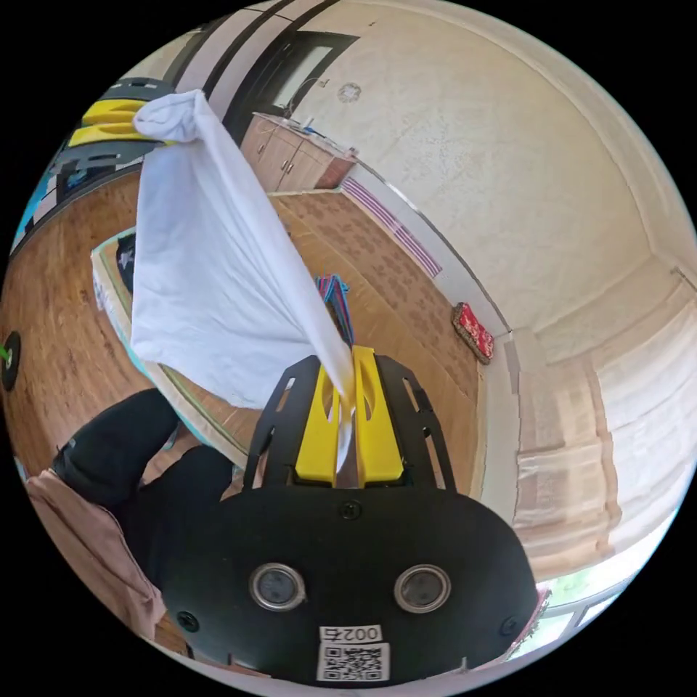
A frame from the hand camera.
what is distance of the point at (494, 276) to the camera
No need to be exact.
1.5 metres
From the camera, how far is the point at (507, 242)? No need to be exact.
1.3 metres
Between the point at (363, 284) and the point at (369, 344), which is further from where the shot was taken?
The point at (363, 284)
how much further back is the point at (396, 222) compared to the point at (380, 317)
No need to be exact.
0.6 metres
